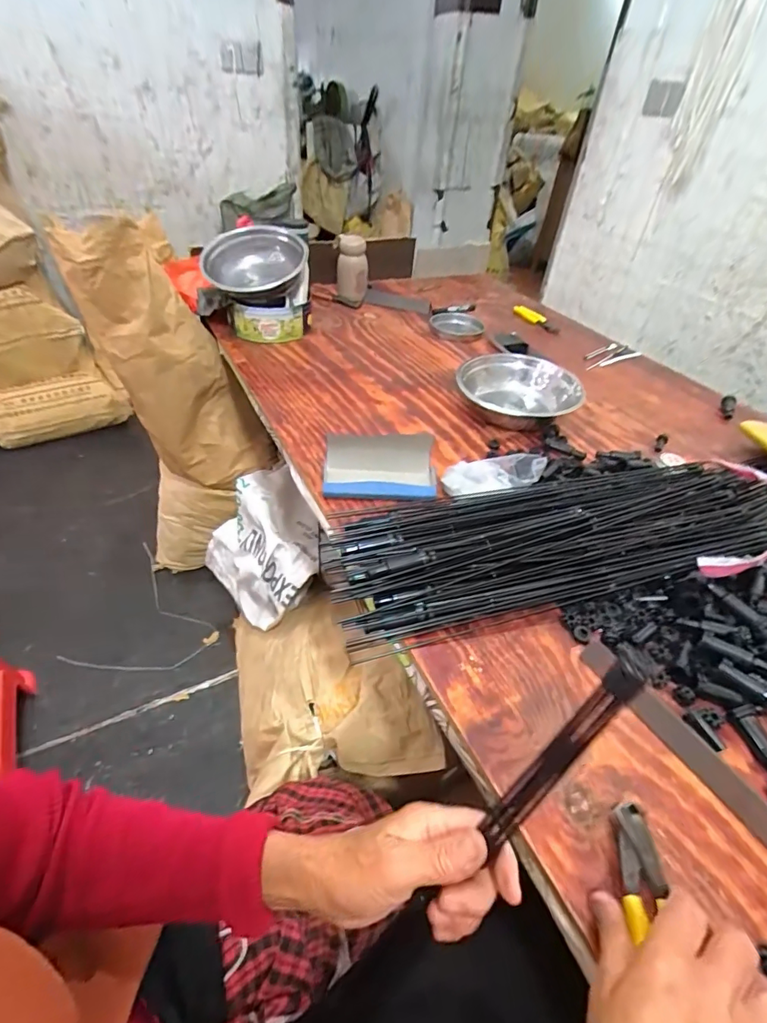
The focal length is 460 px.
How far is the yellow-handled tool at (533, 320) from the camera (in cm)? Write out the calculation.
Edges: (513, 307), (558, 330)
True size parallel to the image plane ≈ 13.4 cm
Size in pixels = √((558 − 513)² + (330 − 307)²) = 51 px
Depth = focal length × true size ÷ size in pixels = 460 × 13.4 ÷ 51 = 120.9 cm
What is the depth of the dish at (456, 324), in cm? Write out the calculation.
Edges: (429, 325), (483, 325)
True size parallel to the image plane ≈ 13.6 cm
Size in pixels = 483 − 429 = 54 px
Depth = focal length × true size ÷ size in pixels = 460 × 13.6 ÷ 54 = 115.9 cm
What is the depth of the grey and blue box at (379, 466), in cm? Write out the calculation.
Edges: (322, 476), (435, 475)
True size parallel to the image plane ≈ 16.5 cm
Size in pixels = √((435 − 322)² + (476 − 475)²) = 113 px
Depth = focal length × true size ÷ size in pixels = 460 × 16.5 ÷ 113 = 67.2 cm
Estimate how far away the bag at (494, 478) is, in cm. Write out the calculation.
Edges: (440, 481), (547, 464)
True size parallel to the image plane ≈ 14.6 cm
Size in pixels = √((547 − 440)² + (481 − 464)²) = 108 px
Depth = focal length × true size ÷ size in pixels = 460 × 14.6 ÷ 108 = 62.2 cm
